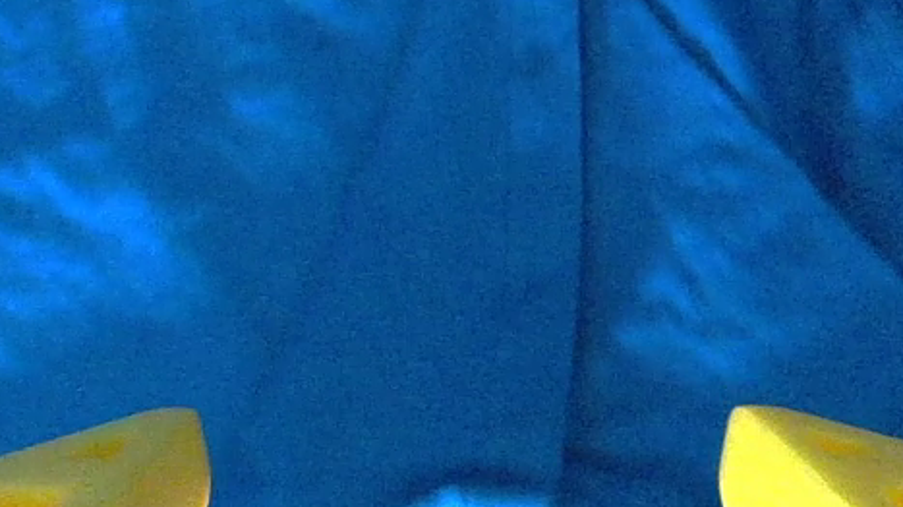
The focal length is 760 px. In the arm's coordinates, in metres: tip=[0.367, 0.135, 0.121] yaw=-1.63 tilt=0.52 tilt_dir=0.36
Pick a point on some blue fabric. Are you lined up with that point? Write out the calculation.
Blue fabric: pixel (488, 157)
Going straight down, the gripper lands at: (552, 303)
Offset right in the image: about -0.016 m
Offset up in the image: about 0.038 m
Image right, in the arm's axes = (cos(yaw), sin(yaw)) = (cos(-1.63), sin(-1.63)) = (-0.059, -0.998)
Image up, in the arm's axes = (-sin(yaw), cos(yaw)) = (0.998, -0.059)
Move = offset right * image right + offset up * image up = -0.016 * (-0.059, -0.998) + 0.038 * (0.998, -0.059) = (0.039, 0.014) m
Goal = tip + move = (0.367, 0.135) + (0.039, 0.014) = (0.406, 0.149) m
Distance to move = sqrt(0.039^2 + 0.014^2) = 0.041 m
Lined up (within 0.02 m)? 0.041 >= 0.02, so no
